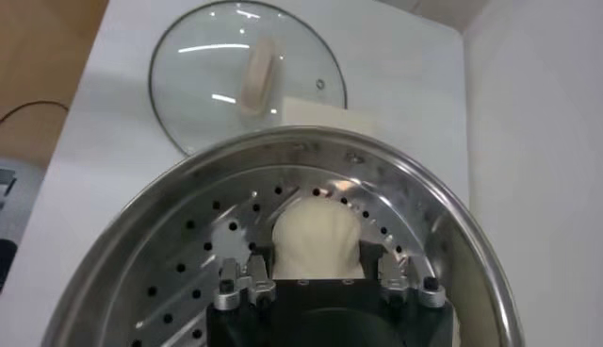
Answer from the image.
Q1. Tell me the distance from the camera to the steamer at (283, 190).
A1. It's roughly 276 mm from the lens.

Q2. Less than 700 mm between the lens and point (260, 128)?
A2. yep

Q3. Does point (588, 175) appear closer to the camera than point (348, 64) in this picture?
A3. yep

